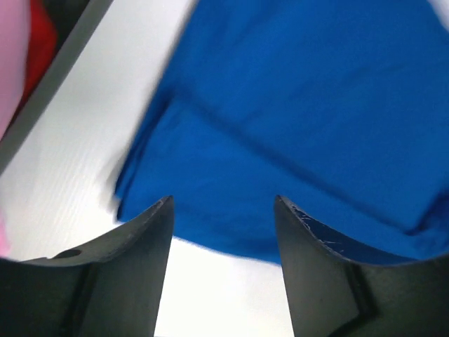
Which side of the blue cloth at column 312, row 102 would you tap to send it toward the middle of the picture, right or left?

right

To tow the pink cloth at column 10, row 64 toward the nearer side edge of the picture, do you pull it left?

yes

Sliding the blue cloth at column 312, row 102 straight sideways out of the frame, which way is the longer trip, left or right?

left

